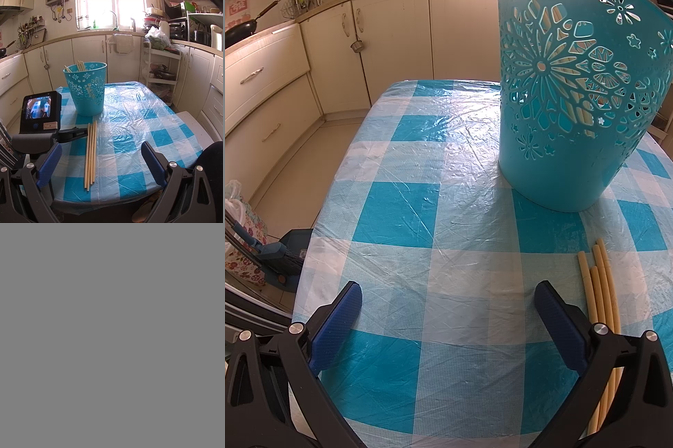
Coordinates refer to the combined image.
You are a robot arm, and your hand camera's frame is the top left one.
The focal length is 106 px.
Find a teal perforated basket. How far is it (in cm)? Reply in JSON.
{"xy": [87, 89], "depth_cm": 28.5}
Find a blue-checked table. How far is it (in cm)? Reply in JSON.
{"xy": [136, 130], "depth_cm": 28.8}
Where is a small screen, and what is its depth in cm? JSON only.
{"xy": [40, 110], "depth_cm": 17.2}
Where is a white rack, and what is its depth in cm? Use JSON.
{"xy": [161, 81], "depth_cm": 85.5}
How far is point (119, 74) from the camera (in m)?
1.118
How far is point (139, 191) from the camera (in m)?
0.155
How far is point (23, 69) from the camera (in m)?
1.018
